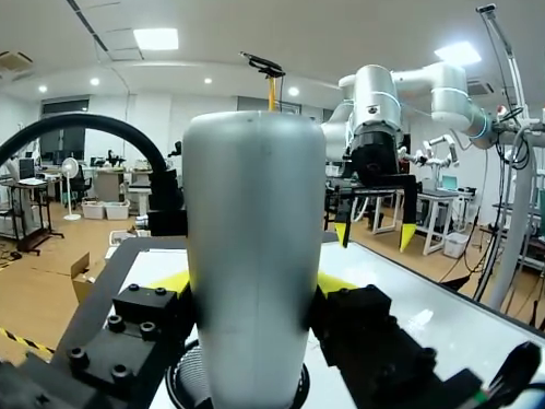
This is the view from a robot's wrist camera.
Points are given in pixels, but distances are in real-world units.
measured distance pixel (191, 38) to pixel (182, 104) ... 2.23 metres
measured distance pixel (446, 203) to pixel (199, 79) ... 4.92 metres
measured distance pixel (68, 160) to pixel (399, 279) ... 4.20 metres
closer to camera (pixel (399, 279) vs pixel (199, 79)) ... pixel (399, 279)
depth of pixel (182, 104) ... 4.42 metres
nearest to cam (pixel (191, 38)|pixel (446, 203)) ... pixel (191, 38)
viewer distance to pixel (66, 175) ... 2.59 metres
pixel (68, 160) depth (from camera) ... 2.56 metres
